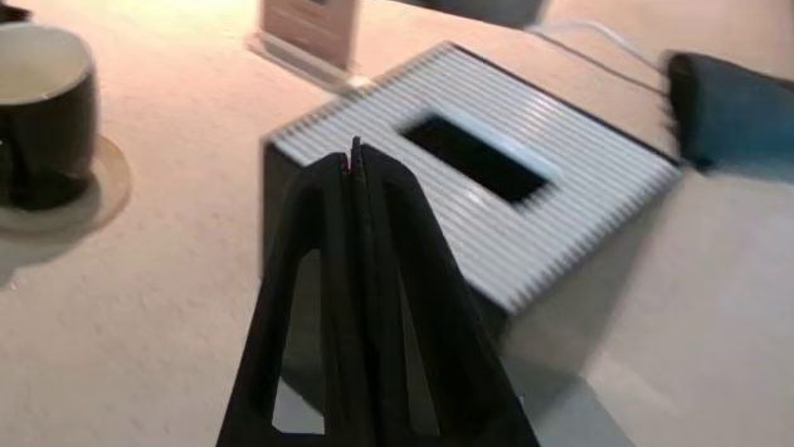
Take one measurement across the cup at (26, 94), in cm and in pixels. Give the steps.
Real size ≈ 12.0 cm
Edges: (1, 26), (67, 201)
Apparent size = √((67 - 1)² + (201 - 26)²) = 187 px
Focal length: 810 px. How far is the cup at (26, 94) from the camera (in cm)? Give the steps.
Depth = focal length · real size / apparent size = 810 · 12.0 / 187 = 52.0 cm
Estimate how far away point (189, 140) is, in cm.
58.6
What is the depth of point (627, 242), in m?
0.34
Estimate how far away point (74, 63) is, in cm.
51.2
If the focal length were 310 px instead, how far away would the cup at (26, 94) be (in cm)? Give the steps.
Depth = focal length · real size / apparent size = 310 · 12.0 / 187 = 19.9 cm
